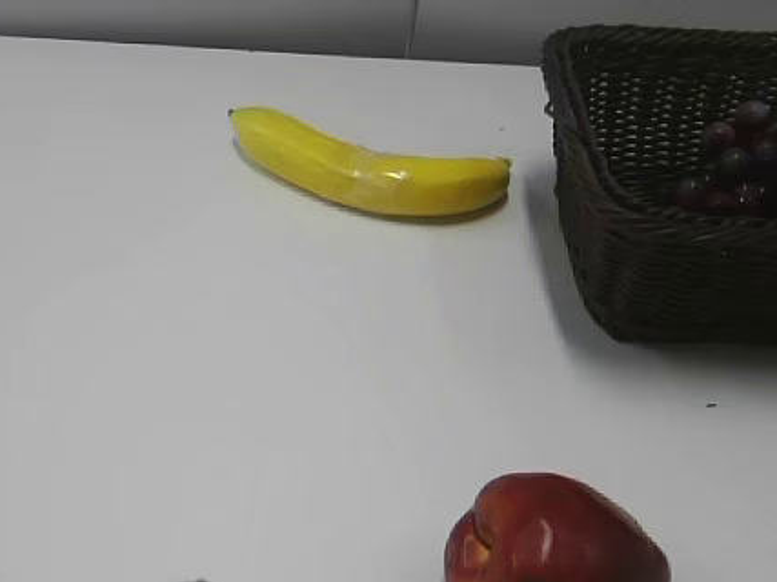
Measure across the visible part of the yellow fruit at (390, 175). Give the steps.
Real span ≈ 16.9 cm
Opposite edges: (238, 143), (498, 198)
Span in the image = √((498 - 238)² + (198 - 143)²) = 266 px
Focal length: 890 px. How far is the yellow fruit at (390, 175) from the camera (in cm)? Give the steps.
Depth = focal length × real span / span in the image = 890 × 16.9 / 266 = 56.5 cm
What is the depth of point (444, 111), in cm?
63.8
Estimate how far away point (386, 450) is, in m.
0.440
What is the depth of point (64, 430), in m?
0.435
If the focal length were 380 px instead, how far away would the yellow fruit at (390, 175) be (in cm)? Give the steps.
Depth = focal length × real span / span in the image = 380 × 16.9 / 266 = 24.1 cm
